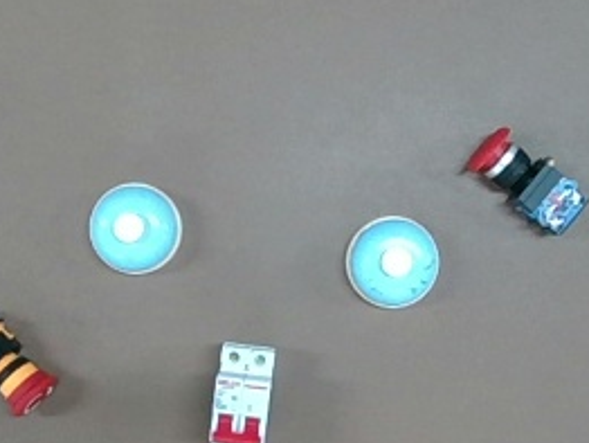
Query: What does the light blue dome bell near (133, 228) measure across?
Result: 0.061m
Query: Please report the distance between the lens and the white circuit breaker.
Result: 0.568m
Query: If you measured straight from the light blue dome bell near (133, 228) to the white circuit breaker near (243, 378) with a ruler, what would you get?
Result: 0.124m
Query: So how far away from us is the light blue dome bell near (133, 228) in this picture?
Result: 0.580m
